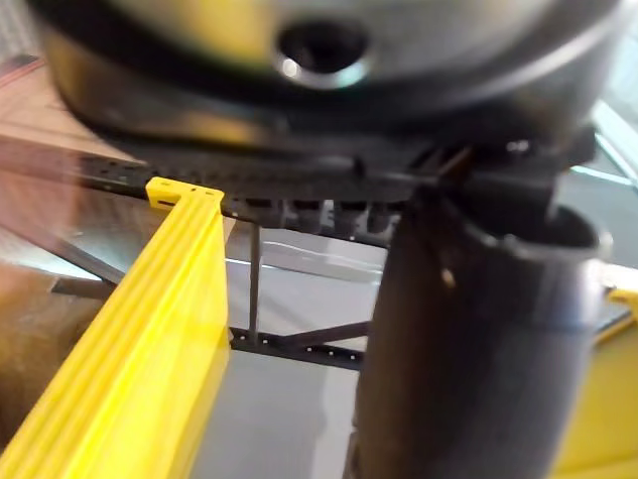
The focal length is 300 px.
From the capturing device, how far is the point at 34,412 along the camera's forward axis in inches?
8.72

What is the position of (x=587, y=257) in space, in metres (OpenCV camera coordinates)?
(0.039, 0.003, 0.042)

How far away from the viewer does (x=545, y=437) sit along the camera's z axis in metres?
0.049

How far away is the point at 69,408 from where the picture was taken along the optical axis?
226 mm

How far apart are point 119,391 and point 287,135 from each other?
286 millimetres

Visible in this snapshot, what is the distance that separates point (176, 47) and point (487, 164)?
0.052 m

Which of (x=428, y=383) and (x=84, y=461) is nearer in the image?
(x=428, y=383)

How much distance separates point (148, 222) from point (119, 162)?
0.103m

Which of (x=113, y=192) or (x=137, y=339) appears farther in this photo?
(x=113, y=192)

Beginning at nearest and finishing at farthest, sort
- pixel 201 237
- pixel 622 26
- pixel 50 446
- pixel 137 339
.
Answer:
pixel 622 26 < pixel 50 446 < pixel 137 339 < pixel 201 237

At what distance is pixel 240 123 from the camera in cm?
5.1

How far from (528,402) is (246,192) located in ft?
0.228

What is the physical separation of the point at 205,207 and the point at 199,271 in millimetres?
81

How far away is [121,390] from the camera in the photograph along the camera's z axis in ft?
0.809

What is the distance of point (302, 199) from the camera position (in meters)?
0.078

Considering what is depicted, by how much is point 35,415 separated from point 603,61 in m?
0.342

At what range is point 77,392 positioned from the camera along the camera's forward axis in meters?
0.233

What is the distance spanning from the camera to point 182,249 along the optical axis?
0.342m

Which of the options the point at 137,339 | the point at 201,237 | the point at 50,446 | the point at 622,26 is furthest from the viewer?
the point at 201,237

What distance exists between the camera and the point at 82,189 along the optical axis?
16.54 inches

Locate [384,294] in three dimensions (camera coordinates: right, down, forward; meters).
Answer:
(0.014, 0.012, 0.064)

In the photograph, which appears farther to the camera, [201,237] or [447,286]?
[201,237]

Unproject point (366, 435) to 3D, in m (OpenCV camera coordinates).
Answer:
(0.011, 0.045, 0.066)
